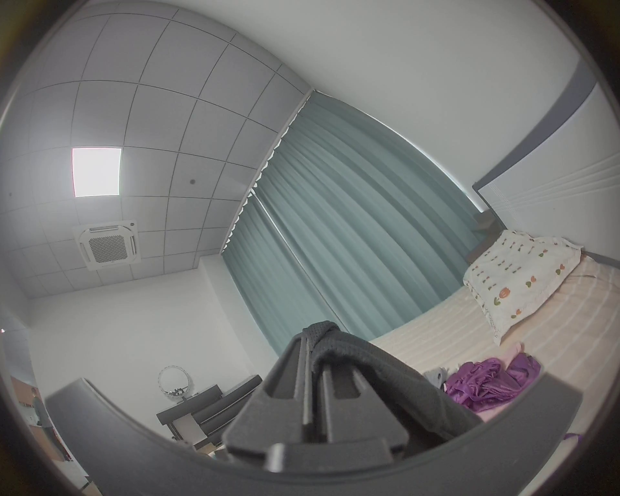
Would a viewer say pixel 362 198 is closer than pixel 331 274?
Yes

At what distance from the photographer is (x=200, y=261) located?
2.980m

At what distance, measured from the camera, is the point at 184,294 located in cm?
263.9

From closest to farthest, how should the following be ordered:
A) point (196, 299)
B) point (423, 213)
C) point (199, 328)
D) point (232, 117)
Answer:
1. point (423, 213)
2. point (232, 117)
3. point (199, 328)
4. point (196, 299)

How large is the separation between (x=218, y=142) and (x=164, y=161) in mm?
635

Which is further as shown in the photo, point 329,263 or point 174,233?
point 174,233

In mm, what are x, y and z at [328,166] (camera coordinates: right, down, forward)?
(205, -870, 1675)

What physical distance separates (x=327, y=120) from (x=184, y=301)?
11.814 feet

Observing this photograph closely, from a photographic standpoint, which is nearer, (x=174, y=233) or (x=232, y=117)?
(x=232, y=117)

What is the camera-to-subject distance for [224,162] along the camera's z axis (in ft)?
6.046

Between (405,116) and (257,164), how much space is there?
6.448ft

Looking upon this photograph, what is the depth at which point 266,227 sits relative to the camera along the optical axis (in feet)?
7.637

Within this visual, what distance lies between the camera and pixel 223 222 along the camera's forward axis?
2686 mm

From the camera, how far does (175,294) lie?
2.523 meters

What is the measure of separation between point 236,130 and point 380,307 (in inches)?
97.46

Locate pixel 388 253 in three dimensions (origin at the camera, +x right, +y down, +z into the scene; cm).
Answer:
(71.8, 4.2, 143.0)

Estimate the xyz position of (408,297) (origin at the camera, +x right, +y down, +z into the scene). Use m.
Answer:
(0.900, 0.447, 1.345)

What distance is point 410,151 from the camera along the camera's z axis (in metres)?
1.202

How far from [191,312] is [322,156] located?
3.231 meters

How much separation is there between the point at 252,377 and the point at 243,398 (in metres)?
0.391

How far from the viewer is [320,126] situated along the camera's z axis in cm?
165.6

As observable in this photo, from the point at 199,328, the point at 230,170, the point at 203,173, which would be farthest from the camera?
the point at 199,328

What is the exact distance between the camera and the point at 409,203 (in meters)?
1.278
